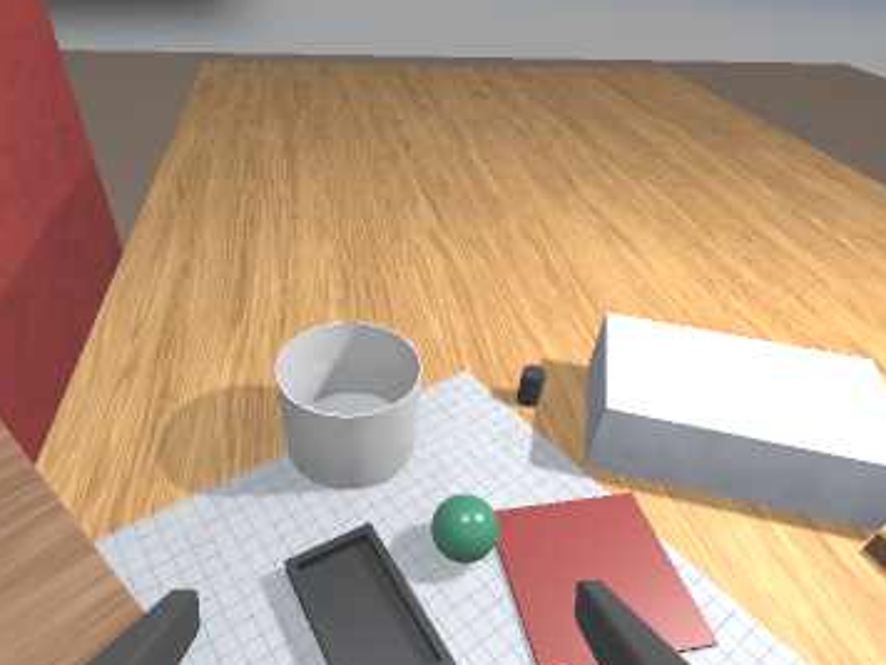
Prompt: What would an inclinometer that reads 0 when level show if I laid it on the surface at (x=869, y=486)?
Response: ~90°.

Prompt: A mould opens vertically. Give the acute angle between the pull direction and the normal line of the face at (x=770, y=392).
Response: ~0°.

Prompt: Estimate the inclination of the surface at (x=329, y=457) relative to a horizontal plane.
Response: ~89°.

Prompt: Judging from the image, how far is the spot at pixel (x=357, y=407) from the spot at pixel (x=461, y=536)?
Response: ~6.3 in.

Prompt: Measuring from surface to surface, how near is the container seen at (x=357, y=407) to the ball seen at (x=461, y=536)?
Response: ~2.0 in.

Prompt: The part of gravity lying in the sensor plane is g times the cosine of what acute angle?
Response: ~37°.

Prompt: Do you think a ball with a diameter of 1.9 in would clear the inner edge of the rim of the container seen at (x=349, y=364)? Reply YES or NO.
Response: YES.

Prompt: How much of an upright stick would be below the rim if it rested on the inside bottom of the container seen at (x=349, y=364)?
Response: ~2.8 in.

